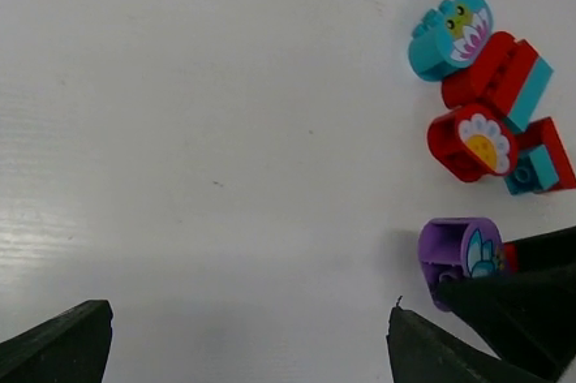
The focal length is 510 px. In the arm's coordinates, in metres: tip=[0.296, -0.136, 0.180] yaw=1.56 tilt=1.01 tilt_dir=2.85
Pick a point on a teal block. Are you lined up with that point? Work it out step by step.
Teal block: pixel (518, 120)
Going straight down, the gripper lands at: (140, 304)
Gap right in the image ~ 0.270 m
Gap up in the image ~ 0.139 m
Image right, in the arm's axes = (cos(yaw), sin(yaw)) = (cos(1.56), sin(1.56)) = (0.011, 1.000)
Image up, in the arm's axes = (-sin(yaw), cos(yaw)) = (-1.000, 0.011)
Move = gap right * image right + gap up * image up = 0.270 * (0.011, 1.000) + 0.139 * (-1.000, 0.011) = (-0.136, 0.272) m
Goal = tip + move = (0.296, -0.136) + (-0.136, 0.272) = (0.160, 0.136) m
Distance to move = sqrt((-0.136)**2 + 0.272**2) = 0.304 m
Lined up (within 0.02 m)? 0.304 >= 0.02, so no
